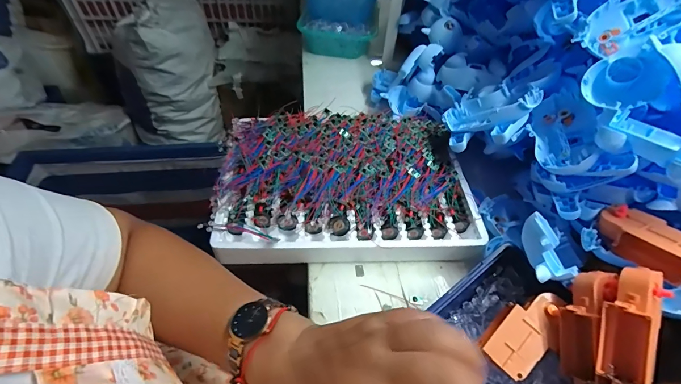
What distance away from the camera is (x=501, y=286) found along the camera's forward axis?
38.3 cm

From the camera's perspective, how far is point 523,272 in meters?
0.379

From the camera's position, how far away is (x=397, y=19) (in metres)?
0.690

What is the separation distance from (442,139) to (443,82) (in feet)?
0.364

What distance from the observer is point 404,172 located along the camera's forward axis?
18.61 inches

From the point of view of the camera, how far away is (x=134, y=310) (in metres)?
0.228

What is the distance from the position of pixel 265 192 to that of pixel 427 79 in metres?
0.344

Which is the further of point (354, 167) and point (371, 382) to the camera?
point (354, 167)

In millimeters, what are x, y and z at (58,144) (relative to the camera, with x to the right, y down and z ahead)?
(-862, -145, 1033)

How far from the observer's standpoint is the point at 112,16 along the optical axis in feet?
4.053

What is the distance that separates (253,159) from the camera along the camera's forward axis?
1.545 feet

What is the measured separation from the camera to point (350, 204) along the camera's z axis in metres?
0.450

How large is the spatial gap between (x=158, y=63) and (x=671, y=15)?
3.352ft

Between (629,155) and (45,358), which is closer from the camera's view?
(45,358)

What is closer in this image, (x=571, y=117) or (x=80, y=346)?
(x=80, y=346)

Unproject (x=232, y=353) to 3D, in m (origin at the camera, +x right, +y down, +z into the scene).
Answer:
(-0.074, 0.110, 0.231)

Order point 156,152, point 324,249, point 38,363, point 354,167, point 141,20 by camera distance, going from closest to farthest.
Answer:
point 38,363
point 324,249
point 354,167
point 141,20
point 156,152

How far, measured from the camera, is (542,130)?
1.404 ft

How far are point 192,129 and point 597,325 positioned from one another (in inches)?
45.81

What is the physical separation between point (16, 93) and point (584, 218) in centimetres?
163.5

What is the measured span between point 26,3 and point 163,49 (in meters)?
0.824

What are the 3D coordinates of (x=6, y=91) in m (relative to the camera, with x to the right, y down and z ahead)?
(-1.134, -0.340, 1.149)

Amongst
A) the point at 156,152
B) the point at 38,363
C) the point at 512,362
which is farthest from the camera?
the point at 156,152
